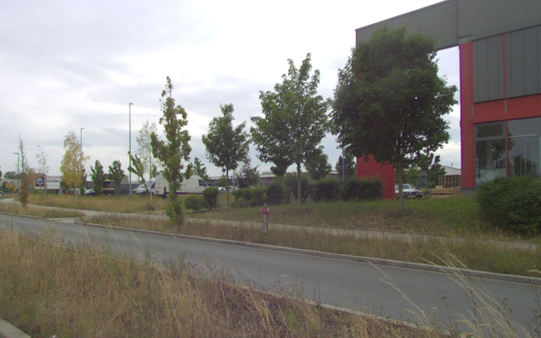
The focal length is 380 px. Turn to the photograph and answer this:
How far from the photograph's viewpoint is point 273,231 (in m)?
13.2

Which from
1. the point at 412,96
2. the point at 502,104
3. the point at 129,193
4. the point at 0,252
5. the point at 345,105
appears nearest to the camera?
the point at 0,252

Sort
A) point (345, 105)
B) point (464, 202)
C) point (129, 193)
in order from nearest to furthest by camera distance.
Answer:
point (345, 105) < point (464, 202) < point (129, 193)

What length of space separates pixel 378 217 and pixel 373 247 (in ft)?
19.8

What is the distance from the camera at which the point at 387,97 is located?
48.1 ft

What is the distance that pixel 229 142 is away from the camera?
898 inches

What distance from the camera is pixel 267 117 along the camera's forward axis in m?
18.6

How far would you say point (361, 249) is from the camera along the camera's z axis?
9.81 metres

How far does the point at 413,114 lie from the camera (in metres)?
15.4

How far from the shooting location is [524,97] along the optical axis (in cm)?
2050

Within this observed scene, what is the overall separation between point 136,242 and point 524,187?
13.0 meters

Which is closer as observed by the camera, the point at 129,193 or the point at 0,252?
the point at 0,252

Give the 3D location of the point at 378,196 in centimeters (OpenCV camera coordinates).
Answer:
(639, 163, 2304)

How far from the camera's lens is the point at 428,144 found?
15.4 meters

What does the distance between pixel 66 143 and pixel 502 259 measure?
3818 centimetres

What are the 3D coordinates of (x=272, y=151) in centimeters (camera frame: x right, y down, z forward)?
(7, -83, 1866)

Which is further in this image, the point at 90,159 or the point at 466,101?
the point at 90,159

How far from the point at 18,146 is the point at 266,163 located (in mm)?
19195

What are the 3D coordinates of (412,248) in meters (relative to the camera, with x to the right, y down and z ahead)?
(3.52, 1.94, 9.65)

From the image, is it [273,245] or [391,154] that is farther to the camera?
[391,154]

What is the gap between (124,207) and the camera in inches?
1183

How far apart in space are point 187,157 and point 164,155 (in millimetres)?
962

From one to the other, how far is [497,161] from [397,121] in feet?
51.0
